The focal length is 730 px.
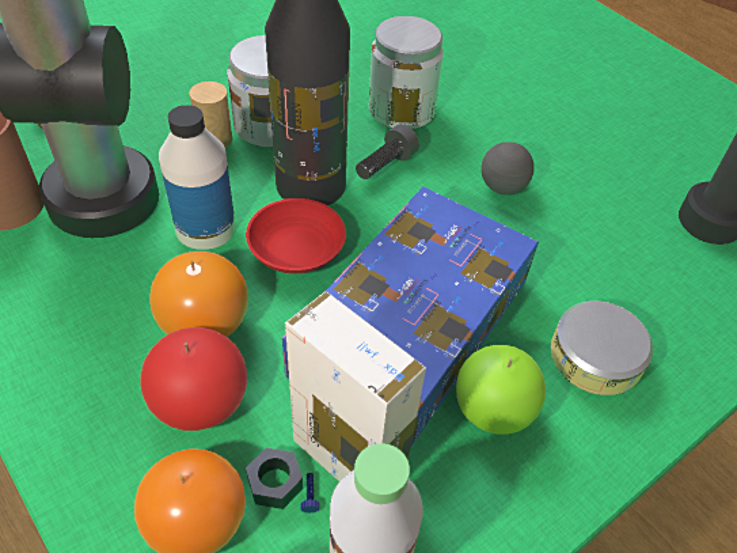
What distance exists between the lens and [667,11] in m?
2.63

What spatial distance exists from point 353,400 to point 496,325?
25.5cm

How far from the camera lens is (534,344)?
67.2 centimetres

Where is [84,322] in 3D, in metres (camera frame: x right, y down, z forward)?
(-0.256, 0.042, 0.665)

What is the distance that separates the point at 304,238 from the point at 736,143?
0.43 metres

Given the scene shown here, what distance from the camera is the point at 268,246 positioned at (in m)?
0.73

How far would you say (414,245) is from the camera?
0.66 metres

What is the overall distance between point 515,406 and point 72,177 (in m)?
0.46

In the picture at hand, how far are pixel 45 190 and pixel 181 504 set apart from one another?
0.38m

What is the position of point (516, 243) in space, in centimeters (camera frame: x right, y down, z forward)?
(13.7, -3.0, 67.0)

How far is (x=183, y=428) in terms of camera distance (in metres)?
0.57

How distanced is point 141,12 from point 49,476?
66.9cm

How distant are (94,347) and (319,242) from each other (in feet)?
0.76

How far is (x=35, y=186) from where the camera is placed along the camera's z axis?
737mm

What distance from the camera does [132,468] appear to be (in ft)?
1.89

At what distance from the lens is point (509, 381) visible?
566mm

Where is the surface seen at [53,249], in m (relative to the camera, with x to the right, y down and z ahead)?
(-0.307, -0.026, 0.720)

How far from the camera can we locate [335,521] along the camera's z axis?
427mm
